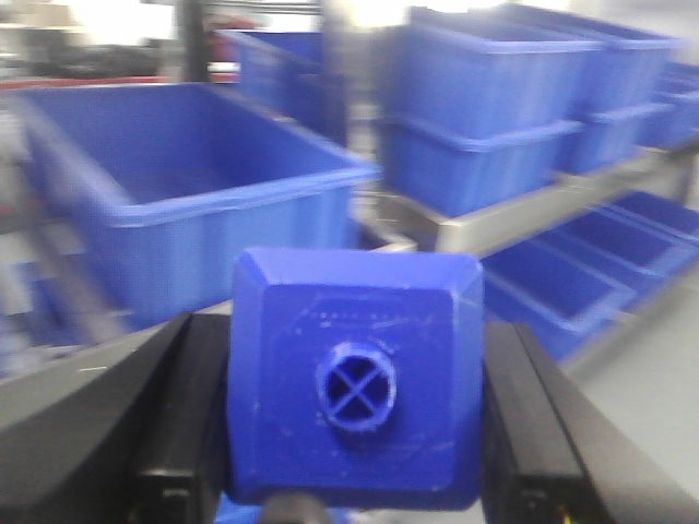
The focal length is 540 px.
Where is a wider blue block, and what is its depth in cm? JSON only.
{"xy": [328, 317], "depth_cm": 9.3}
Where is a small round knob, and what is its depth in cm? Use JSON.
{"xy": [356, 386], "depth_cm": 9.2}
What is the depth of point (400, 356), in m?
0.093
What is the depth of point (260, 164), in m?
1.011
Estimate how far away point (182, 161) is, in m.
1.149
